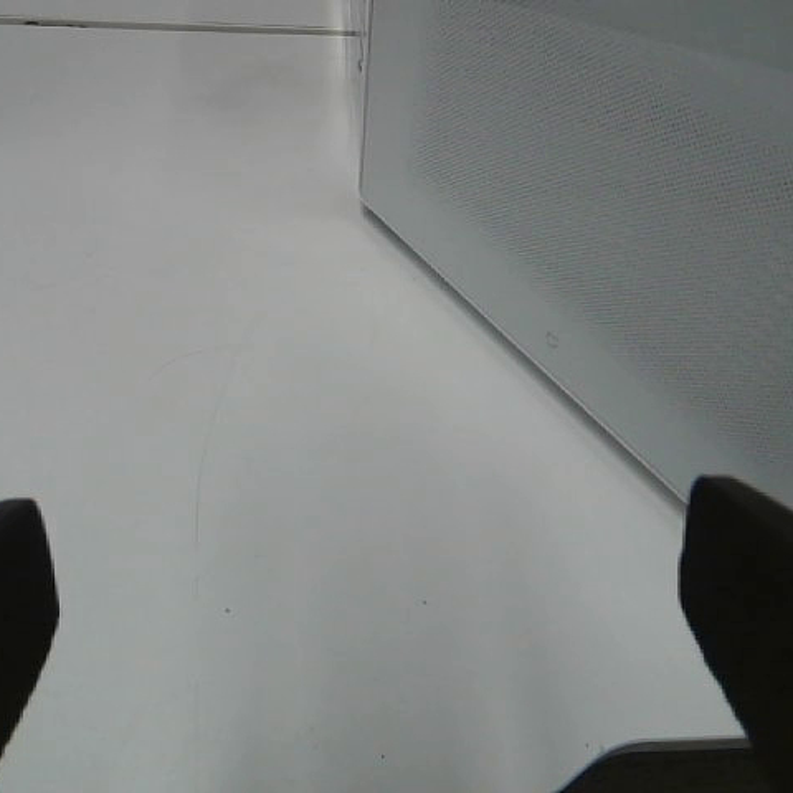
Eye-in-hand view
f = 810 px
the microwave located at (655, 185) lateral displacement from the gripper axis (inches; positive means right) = 5
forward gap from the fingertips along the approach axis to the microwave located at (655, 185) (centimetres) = 23
